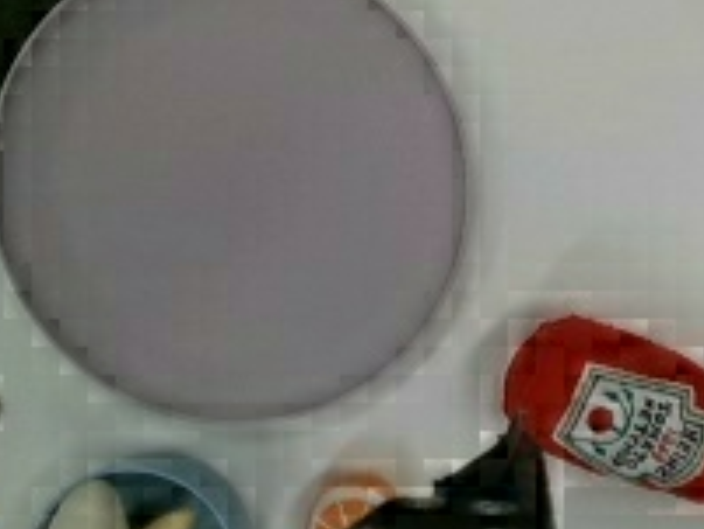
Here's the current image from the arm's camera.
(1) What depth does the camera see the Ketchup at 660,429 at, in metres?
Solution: 0.518 m.
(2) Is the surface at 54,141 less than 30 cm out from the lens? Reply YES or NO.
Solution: NO.
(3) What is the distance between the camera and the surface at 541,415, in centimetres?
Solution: 53.8 cm.
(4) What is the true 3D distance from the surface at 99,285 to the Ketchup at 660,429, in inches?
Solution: 11.6 in.
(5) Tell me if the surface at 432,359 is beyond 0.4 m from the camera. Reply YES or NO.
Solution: YES.
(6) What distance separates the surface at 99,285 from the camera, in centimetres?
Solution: 58.0 cm.
